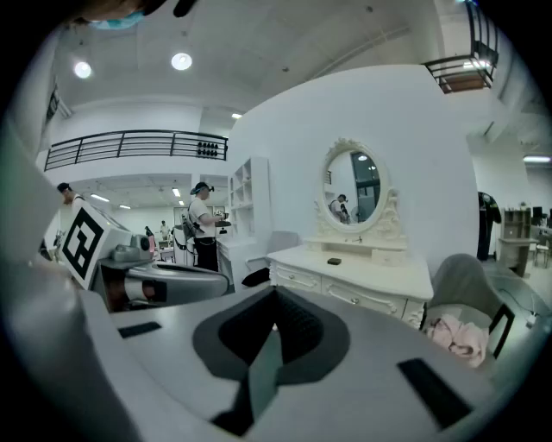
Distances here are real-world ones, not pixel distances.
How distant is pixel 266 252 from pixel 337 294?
1.160 meters

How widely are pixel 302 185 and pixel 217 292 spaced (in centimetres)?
125.5

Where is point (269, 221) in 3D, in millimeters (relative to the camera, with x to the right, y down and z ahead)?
(-115, -7, 1703)

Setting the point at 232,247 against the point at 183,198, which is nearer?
the point at 232,247

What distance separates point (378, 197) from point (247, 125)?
2702 mm

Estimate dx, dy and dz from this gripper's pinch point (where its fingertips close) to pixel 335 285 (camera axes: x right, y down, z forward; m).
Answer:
(0.283, 0.250, 0.451)

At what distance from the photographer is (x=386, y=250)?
546 millimetres

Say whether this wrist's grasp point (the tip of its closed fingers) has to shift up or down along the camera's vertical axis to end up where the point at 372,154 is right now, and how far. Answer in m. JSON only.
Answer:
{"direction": "up", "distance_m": 0.491}

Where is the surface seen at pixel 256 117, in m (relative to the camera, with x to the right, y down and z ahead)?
(-0.386, -1.855, 1.935)

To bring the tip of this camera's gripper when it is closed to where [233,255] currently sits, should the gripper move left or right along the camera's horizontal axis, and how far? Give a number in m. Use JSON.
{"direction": "left", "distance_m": 0.506}

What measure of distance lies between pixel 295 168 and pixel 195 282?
137.9 cm

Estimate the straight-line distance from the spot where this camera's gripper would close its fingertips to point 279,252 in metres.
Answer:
0.951

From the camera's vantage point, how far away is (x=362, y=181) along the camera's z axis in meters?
0.793

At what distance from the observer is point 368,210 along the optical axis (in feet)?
2.541

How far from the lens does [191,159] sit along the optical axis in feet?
9.213

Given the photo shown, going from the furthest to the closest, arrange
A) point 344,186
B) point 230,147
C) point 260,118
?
1. point 230,147
2. point 260,118
3. point 344,186

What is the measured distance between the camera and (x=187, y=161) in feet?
9.024

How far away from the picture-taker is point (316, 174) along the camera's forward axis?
43.23 inches

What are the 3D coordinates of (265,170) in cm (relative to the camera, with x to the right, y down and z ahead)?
(-17.7, -69.9, 168.6)

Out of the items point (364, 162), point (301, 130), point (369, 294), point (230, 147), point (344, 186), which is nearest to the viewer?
point (369, 294)

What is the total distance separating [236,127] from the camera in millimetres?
2715

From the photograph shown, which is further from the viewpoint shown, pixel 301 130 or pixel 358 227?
pixel 301 130

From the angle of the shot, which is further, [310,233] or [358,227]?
[310,233]

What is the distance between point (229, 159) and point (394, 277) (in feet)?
12.075

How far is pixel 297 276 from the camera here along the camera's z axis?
0.757m

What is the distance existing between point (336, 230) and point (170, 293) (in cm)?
101.8

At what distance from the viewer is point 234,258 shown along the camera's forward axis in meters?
1.417
